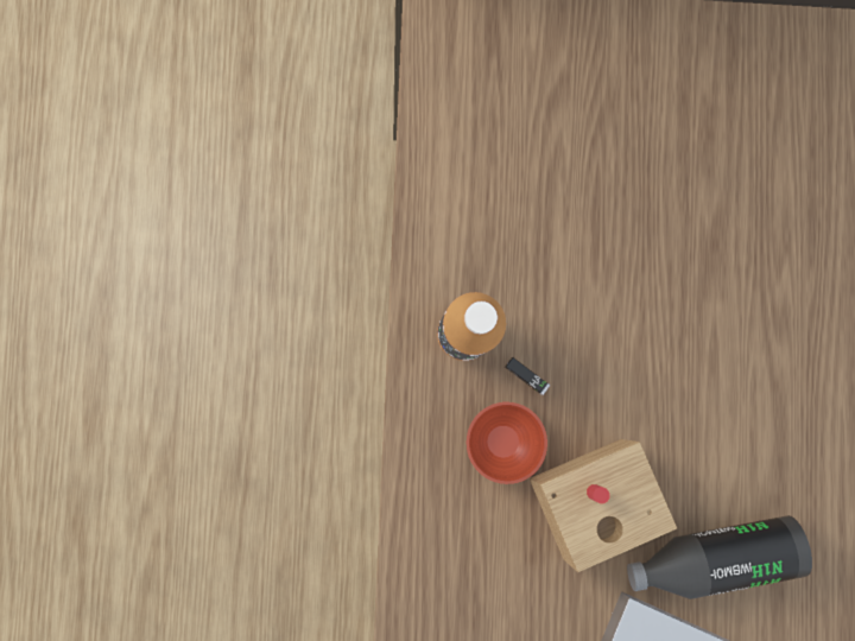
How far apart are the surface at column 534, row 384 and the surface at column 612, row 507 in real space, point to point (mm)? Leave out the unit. 164
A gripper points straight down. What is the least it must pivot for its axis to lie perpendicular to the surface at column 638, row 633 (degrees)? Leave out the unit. 0
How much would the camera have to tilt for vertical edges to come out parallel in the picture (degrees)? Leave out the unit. 84
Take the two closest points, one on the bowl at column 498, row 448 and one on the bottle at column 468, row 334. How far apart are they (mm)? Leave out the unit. 56
